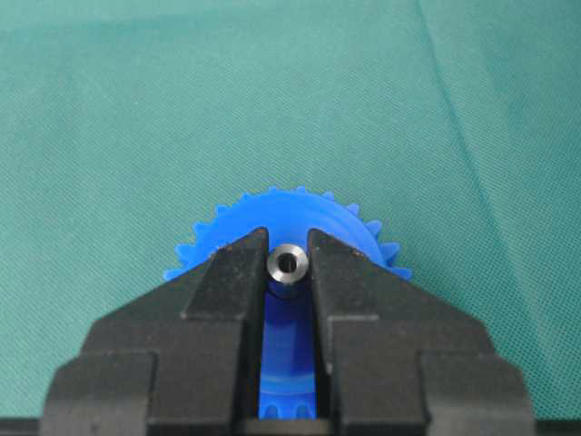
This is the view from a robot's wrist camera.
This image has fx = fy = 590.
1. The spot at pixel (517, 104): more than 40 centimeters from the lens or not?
no
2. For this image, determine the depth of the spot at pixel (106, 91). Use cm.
approximately 26.0 centimeters
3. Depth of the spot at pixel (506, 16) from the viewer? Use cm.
approximately 27.6 centimeters
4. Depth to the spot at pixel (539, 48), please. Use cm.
approximately 26.7 centimeters
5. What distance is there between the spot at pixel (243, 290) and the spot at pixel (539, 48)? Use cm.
approximately 22.0 centimeters
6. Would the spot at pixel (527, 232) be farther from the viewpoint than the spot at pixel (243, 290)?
yes
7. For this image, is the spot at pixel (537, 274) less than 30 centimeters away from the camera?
yes
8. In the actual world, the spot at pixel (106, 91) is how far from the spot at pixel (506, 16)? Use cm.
approximately 18.7 centimeters
